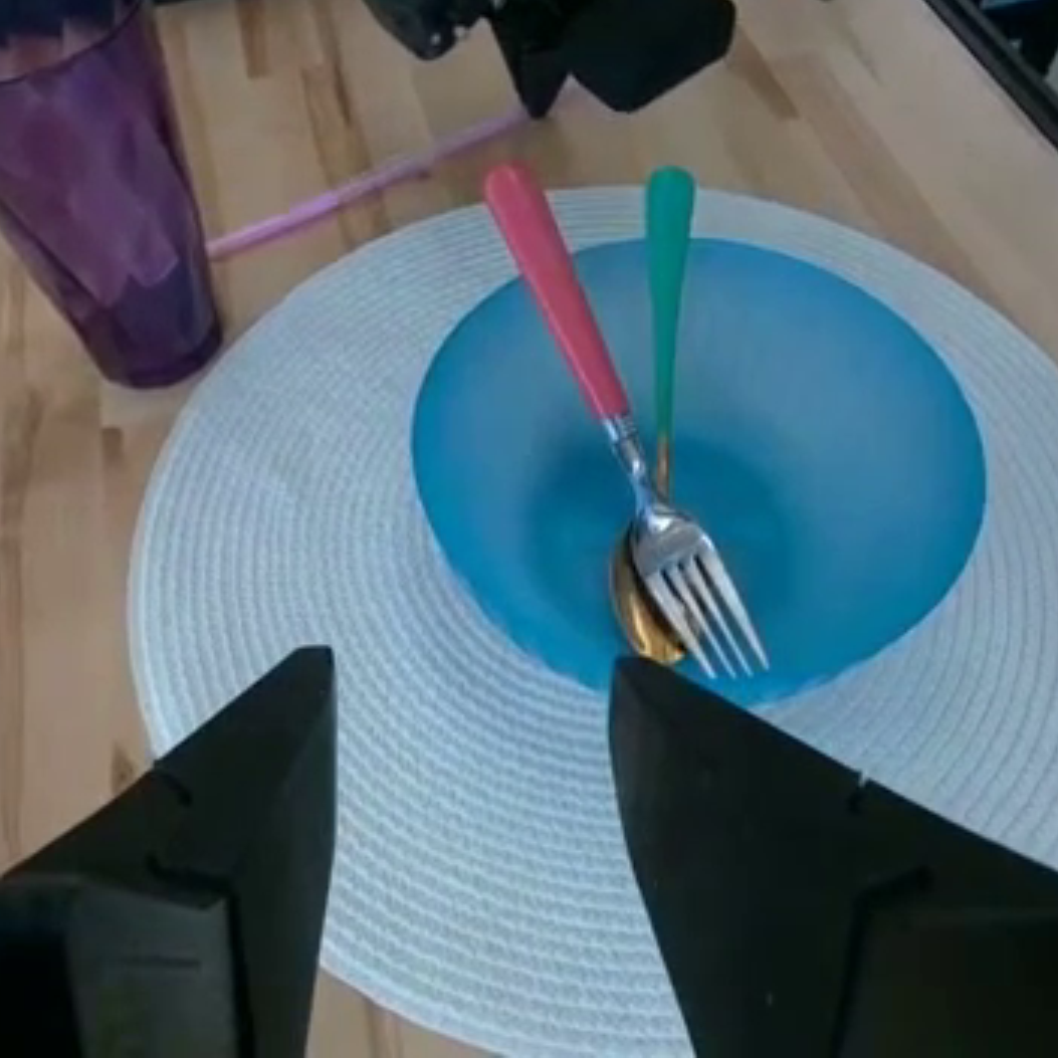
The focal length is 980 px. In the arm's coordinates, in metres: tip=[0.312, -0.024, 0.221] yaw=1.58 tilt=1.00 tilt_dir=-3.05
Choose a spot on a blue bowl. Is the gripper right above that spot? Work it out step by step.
Blue bowl: at (839, 468)
Going straight down, the gripper lands at: (521, 1038)
Offset right in the picture ≈ 0.123 m
Offset up in the picture ≈ 0.170 m
Picture right, in the arm's axes = (cos(yaw), sin(yaw)) = (cos(1.58), sin(1.58)) = (-0.009, 1.000)
Picture up, in the arm's axes = (-sin(yaw), cos(yaw)) = (-1.000, -0.009)
Move = offset right × picture right + offset up × picture up = 0.123 × (-0.009, 1.000) + 0.170 × (-1.000, -0.009) = (-0.171, 0.121) m
New position = tip + move = (0.312, -0.024) + (-0.171, 0.121) = (0.141, 0.097) m
Length of the move = √((-0.171)² + 0.121²) = 0.209 m
Lined up (within 0.02 m)? 0.209 ≥ 0.02, so no
